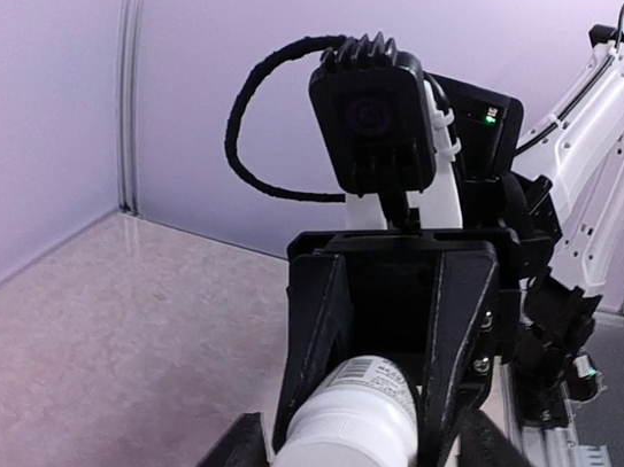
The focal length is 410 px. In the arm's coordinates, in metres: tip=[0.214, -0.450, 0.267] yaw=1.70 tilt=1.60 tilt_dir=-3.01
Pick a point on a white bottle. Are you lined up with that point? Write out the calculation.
White bottle: pixel (349, 450)
Going straight down, the gripper lands at: (362, 430)
Offset right in the image ~ -0.005 m
Offset up in the image ~ -0.017 m
Image right, in the arm's axes = (cos(yaw), sin(yaw)) = (cos(1.70), sin(1.70)) = (-0.129, 0.992)
Image up, in the arm's axes = (-sin(yaw), cos(yaw)) = (-0.992, -0.129)
Move = offset right * image right + offset up * image up = -0.005 * (-0.129, 0.992) + (-0.017) * (-0.992, -0.129) = (0.018, -0.003) m
New position = tip + move = (0.214, -0.450) + (0.018, -0.003) = (0.232, -0.453) m
Distance to move = sqrt(0.018**2 + (-0.003)**2) = 0.018 m
Lined up (within 0.02 m)? 0.018 < 0.02, so yes
